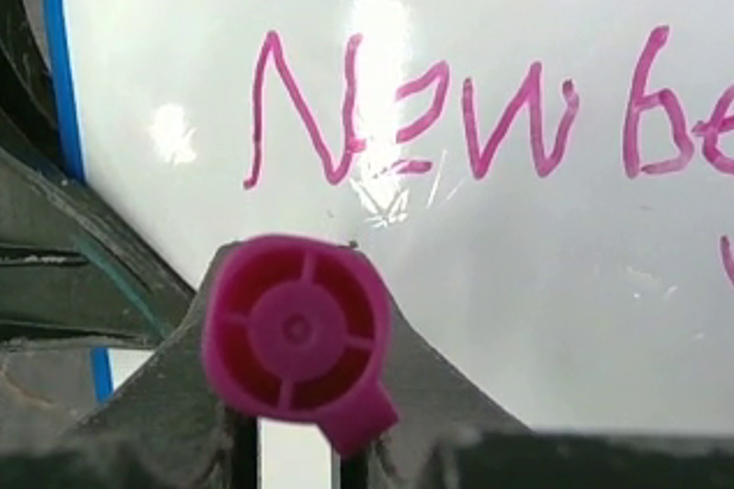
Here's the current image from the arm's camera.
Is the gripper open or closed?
Closed around a pink object
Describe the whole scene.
Dark gripper fingers hold a pink marker, seen end-on, in front of a whiteboard with a blue edge. Pink handwriting on the board starts with "New be" and runs out of view on the right. Bright light reflects off the board's glossy surface.
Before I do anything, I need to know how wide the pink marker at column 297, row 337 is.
Around 1.6 cm across.
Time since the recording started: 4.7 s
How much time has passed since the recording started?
4.7 s
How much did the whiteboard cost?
Can't tell from the photo
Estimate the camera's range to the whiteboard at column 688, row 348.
Somewhere near 17.8 cm.
